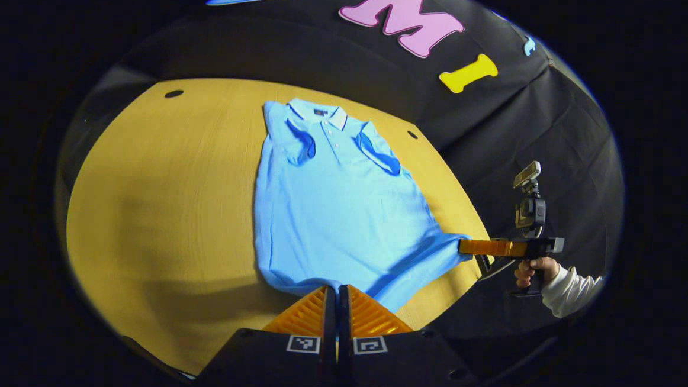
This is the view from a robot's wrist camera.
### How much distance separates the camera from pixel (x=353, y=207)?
31.1 cm

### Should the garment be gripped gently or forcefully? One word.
Gently

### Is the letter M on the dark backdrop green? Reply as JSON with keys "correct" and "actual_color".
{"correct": false, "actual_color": "pink"}

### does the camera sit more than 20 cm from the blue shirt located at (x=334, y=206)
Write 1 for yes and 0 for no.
1

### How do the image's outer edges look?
Black, with a rounded fisheye vignette

